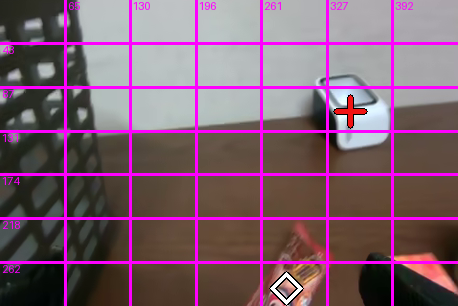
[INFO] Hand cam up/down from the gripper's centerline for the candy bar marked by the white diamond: Down
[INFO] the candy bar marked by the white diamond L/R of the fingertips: Right
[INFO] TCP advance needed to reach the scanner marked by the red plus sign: 0.380 m
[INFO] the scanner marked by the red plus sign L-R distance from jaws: 0.209 m right
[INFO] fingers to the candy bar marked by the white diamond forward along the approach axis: 0.117 m
